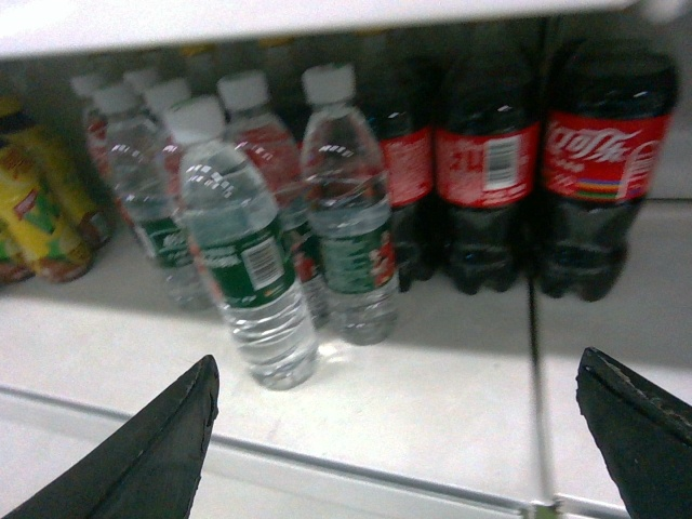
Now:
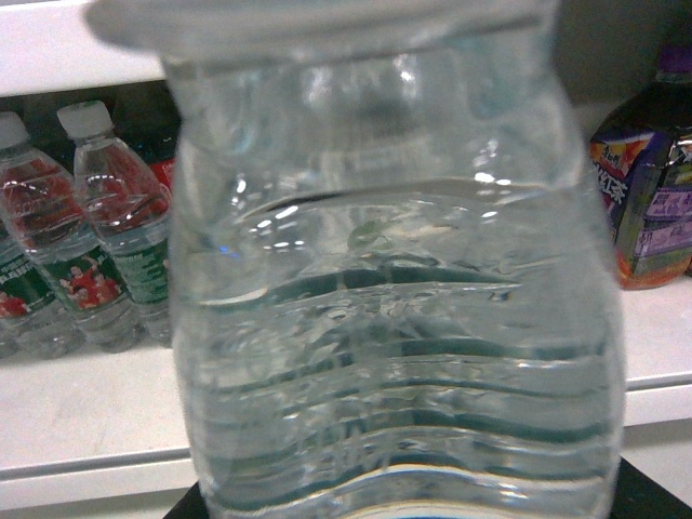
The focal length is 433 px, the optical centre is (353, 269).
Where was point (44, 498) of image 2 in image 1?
[215, 468]
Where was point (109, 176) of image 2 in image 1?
[342, 149]
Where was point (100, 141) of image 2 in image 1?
[338, 108]
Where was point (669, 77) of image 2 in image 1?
out of view
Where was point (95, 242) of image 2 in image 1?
[304, 219]
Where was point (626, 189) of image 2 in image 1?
out of view
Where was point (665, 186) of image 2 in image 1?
out of view
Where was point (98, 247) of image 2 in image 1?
[306, 223]
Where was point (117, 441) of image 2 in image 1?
[290, 434]
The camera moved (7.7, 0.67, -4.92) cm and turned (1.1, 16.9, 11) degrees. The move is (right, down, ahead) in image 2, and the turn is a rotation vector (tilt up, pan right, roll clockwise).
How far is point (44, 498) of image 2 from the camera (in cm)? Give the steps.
In image 1: (215, 468)
Lens distortion: small
With the camera's turn undone = (215, 468) rotated by (-1.1, -16.9, -11) degrees = (104, 547)
Shift in x = 104 - 44 = 60 px
Pixels from centre = 104 - 353 = -249 px
Depth = (focal length * move right - pixels from centre * move ahead) / shift = (433 * 7.7 - (-249) * (-4.92)) / 60 = (3334.1 - 1225.08) / 60 = 2109.02 / 60 = 35.2 cm
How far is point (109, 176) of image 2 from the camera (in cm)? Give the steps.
In image 1: (342, 149)
Lens distortion: small
With the camera's turn undone = (342, 149) rotated by (-1.1, -16.9, -11) degrees = (187, 168)
Shift in x = 187 - 109 = 78 px
Pixels from centre = 187 - 353 = -166 px
Depth = (focal length * move right - pixels from centre * move ahead) / shift = (433 * 7.7 - (-166) * (-4.92)) / 78 = (3334.1 - 816.72) / 78 = 2517.38 / 78 = 32.3 cm
